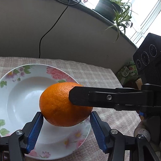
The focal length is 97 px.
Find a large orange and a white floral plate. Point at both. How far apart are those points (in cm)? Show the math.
Large orange: pixel (64, 105), depth ≈ 9.8 cm
White floral plate: pixel (6, 103), depth ≈ 13.2 cm
Difference in the image plane ≈ 9.5 cm
Depth difference = 13.2 − 9.8 = 3.4 cm
Distance = √(difference in the image plane² + depth difference²) = √(9.5² + 3.4²) = 10.1 cm
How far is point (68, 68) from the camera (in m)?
0.289
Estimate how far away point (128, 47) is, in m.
0.523
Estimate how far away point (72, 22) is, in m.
0.309
